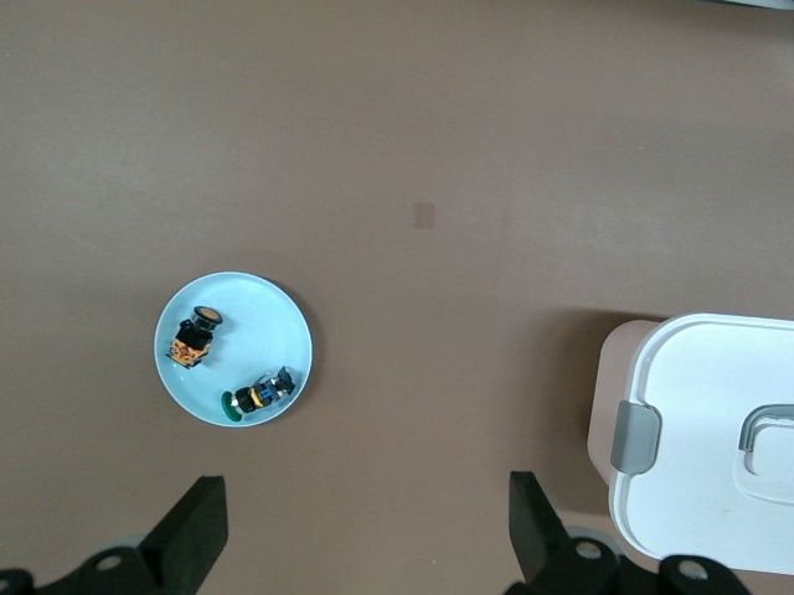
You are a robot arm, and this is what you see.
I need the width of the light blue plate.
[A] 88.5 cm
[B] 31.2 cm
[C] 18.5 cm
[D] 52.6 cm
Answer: C
